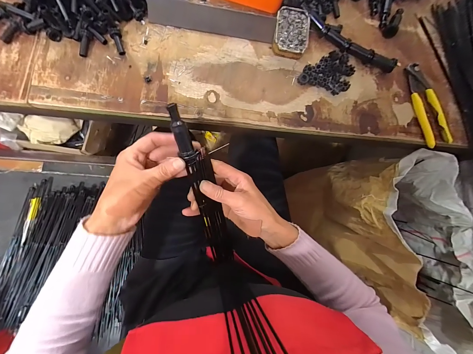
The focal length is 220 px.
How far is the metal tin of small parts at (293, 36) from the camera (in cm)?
39.6
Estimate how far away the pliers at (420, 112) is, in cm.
41.2
